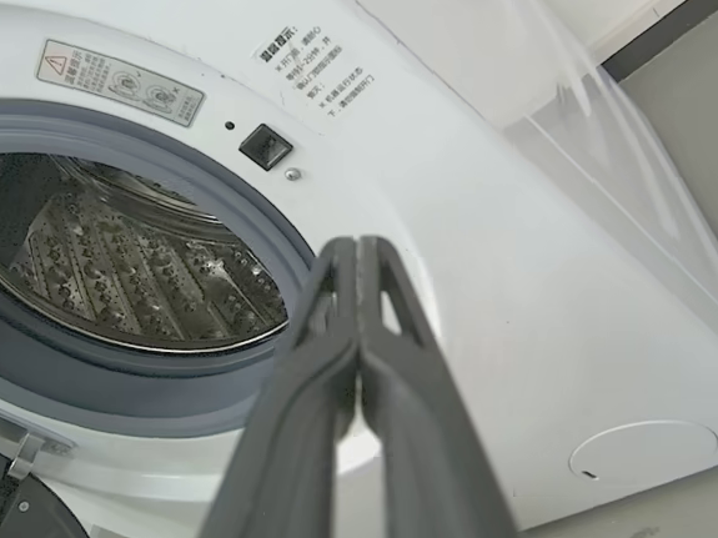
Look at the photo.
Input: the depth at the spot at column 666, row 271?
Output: 39.2 cm
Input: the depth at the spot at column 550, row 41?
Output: 59.7 cm
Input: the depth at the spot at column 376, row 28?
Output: 26.1 cm
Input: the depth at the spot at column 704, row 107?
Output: 75.9 cm
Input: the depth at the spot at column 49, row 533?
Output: 55.5 cm
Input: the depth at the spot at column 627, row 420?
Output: 47.2 cm
